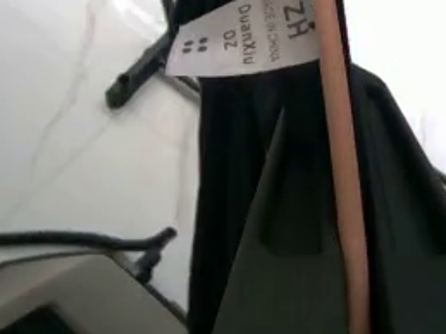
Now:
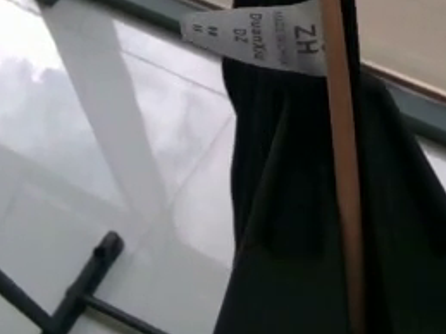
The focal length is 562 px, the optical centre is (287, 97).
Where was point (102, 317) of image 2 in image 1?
[164, 89]
